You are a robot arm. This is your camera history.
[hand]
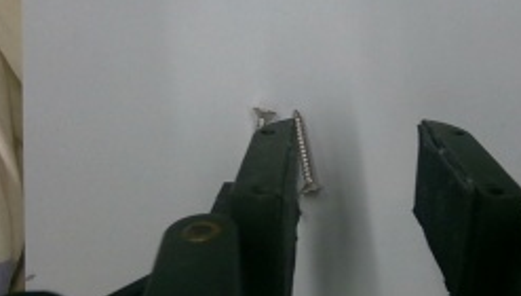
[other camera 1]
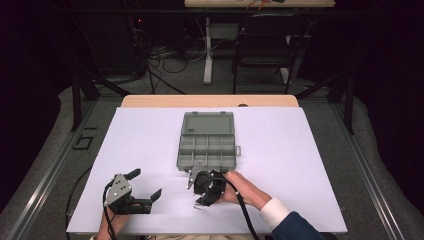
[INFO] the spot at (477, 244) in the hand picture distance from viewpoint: 67 mm
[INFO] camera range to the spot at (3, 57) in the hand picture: 203 mm
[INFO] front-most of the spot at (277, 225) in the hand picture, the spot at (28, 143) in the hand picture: the spot at (277, 225) in the hand picture
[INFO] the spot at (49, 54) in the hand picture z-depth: 147 mm
